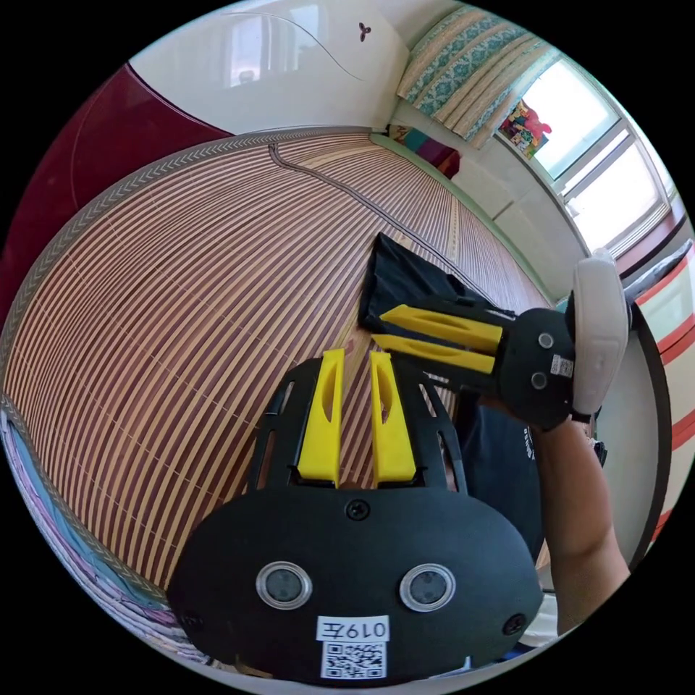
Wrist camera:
**From this vantage point, how far off is the point at (472, 218) in cm?**
Maybe 88.6 cm.

**How far are the point at (257, 381) and the point at (234, 473) from each other in cm?**
About 10.8 cm apart.

**Between the point at (287, 205) and the point at (234, 473), which is further from where the shot was taken?**
The point at (287, 205) sits farther back.

**Let me know the depth of the point at (201, 478). Answer in cm.**
About 15.6 cm from the camera.

**What's the 3D distance the point at (436, 237) to the point at (287, 205) in cm?**
The distance is about 45.0 cm.

**Quick check: how far is the point at (472, 218) from the point at (174, 357) in cm?**
Approximately 137.2 cm.

